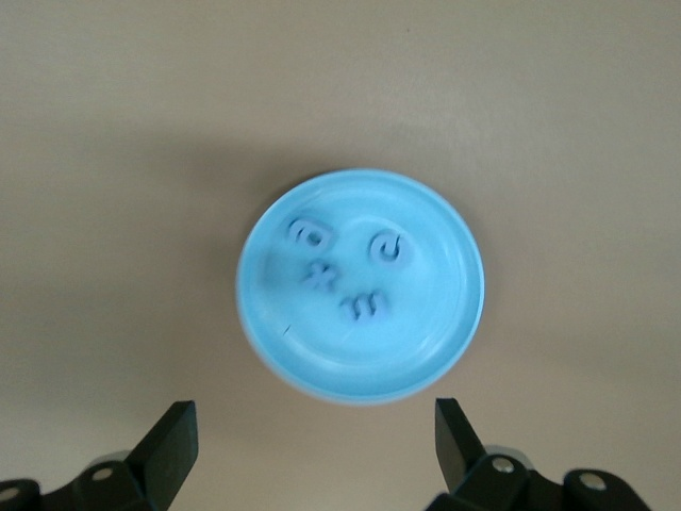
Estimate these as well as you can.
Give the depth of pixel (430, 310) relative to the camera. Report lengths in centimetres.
It's roughly 34.7 centimetres from the lens.

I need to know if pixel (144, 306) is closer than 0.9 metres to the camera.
Yes

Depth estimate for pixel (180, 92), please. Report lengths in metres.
Maybe 0.316 metres.

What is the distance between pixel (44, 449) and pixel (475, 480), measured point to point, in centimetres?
Somewhere around 47.6 centimetres.

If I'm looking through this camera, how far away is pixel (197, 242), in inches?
13.6 inches from the camera.

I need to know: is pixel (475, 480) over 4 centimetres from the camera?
Yes

